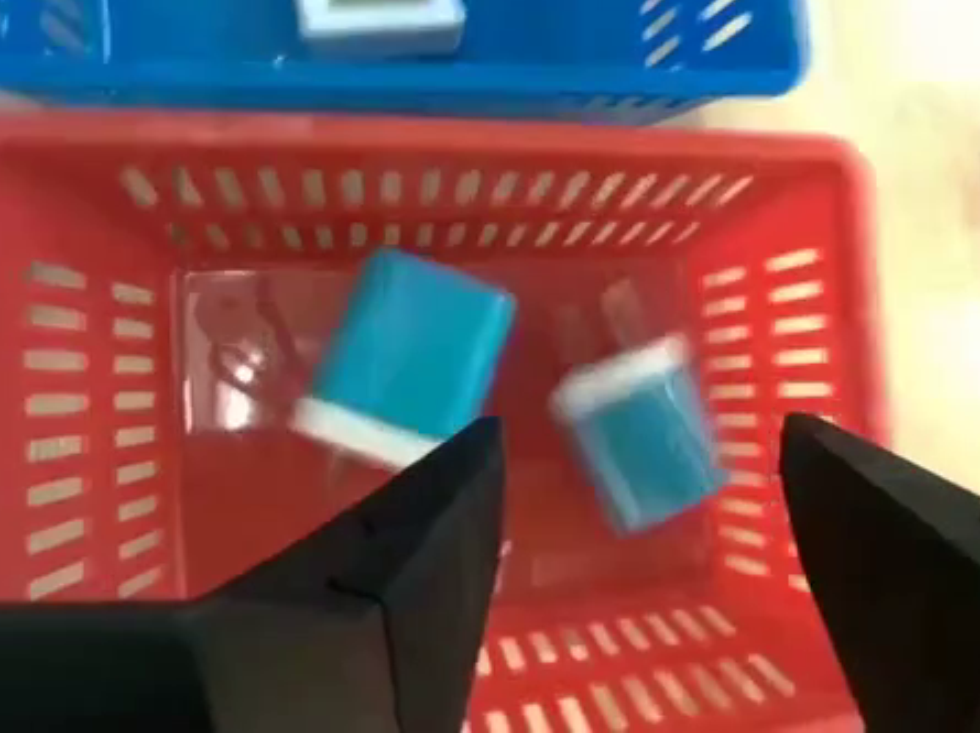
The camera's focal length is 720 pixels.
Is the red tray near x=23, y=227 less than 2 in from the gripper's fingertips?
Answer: No
